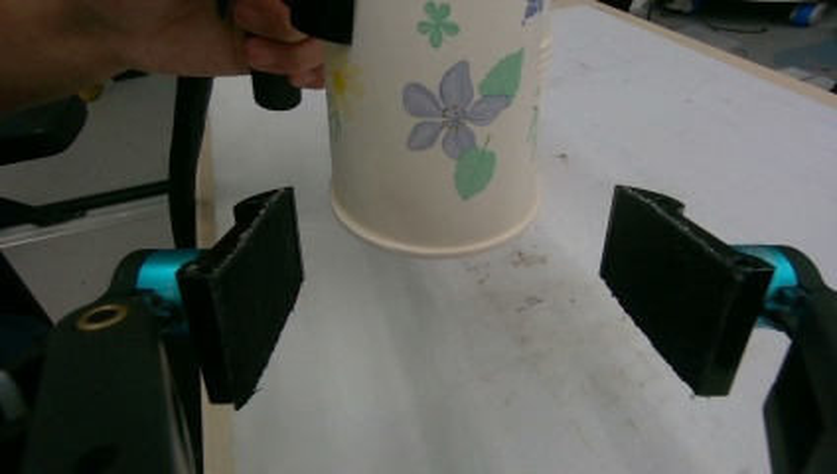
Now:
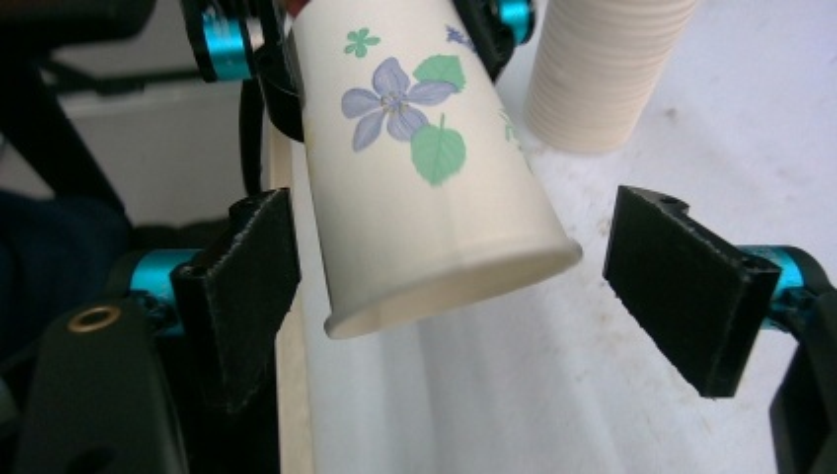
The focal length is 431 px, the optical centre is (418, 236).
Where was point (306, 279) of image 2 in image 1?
hidden
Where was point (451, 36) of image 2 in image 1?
moved
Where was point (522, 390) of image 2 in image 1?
[455, 418]
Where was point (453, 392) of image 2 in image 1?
[387, 432]
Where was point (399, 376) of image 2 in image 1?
[333, 426]
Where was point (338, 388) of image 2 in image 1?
[271, 449]
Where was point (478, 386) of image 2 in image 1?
[412, 422]
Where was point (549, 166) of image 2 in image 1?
hidden
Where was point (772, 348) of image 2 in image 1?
hidden
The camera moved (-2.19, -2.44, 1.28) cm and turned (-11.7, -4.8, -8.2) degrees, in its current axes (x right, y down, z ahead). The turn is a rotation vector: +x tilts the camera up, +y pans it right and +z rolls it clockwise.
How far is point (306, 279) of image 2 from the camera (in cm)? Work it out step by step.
In image 1: hidden, so can't triangulate
Depth ≈ 22.7 cm
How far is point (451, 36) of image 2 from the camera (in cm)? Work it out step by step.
In image 1: it moved, so can't triangulate
Depth ≈ 12.1 cm
